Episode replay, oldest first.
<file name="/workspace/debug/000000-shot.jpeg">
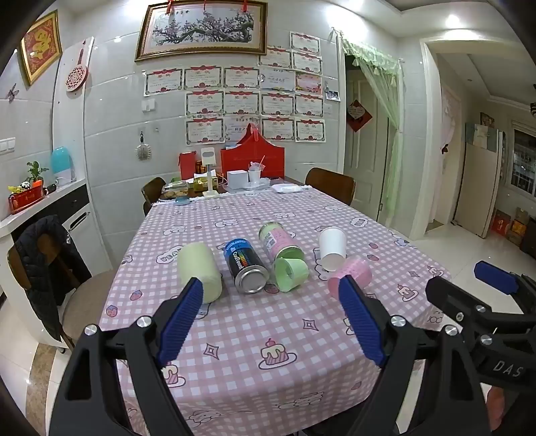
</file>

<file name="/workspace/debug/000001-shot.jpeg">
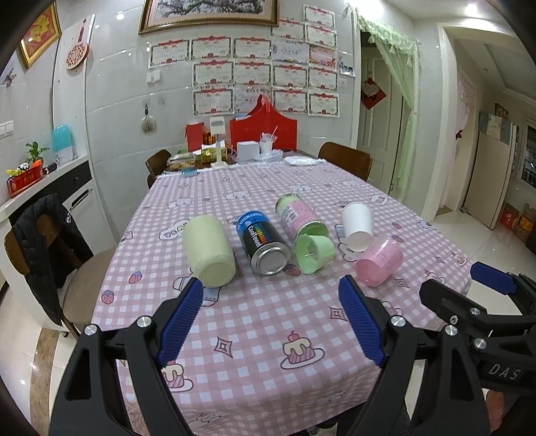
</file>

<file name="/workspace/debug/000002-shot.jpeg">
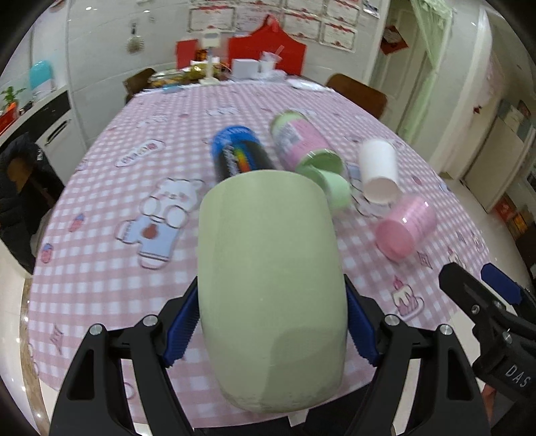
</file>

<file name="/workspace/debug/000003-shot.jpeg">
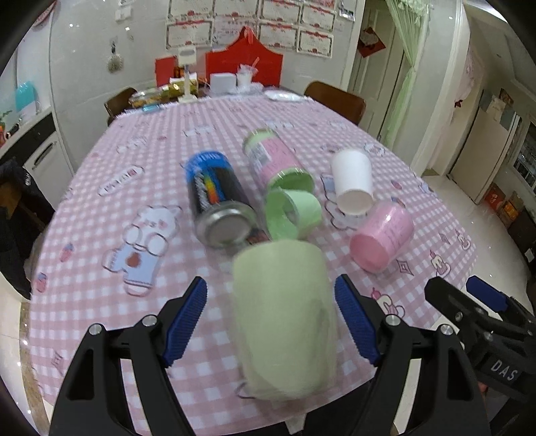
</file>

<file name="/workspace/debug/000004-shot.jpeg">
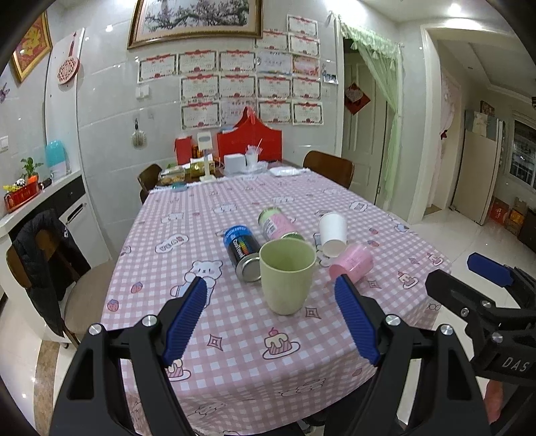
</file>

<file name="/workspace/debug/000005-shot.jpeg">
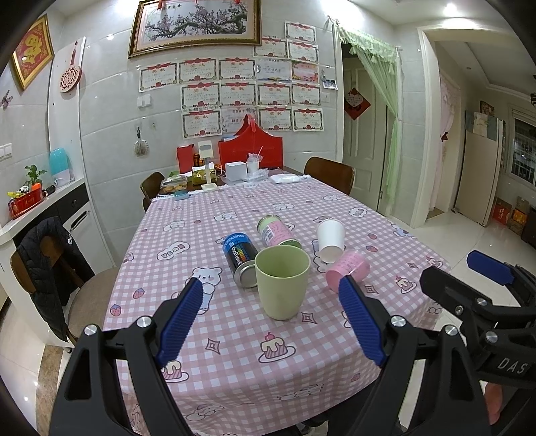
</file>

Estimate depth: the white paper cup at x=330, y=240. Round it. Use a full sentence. Along the camera's viewing axis, the white paper cup at x=330, y=240 is 43 centimeters out.
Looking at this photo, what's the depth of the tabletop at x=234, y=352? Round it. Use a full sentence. The image puts the tabletop at x=234, y=352 at a depth of 25 centimeters.
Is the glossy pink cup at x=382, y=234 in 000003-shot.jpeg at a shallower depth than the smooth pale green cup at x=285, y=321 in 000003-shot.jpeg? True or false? false
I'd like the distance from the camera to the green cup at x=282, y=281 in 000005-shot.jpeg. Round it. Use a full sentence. The estimated depth of the green cup at x=282, y=281 in 000005-shot.jpeg from the camera is 26 centimeters.
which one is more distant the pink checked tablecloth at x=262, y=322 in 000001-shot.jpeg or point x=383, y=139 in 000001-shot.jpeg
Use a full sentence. Of the pink checked tablecloth at x=262, y=322 in 000001-shot.jpeg and point x=383, y=139 in 000001-shot.jpeg, the one sitting further away is point x=383, y=139 in 000001-shot.jpeg.
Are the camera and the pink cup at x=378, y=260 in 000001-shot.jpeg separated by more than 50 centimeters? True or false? false
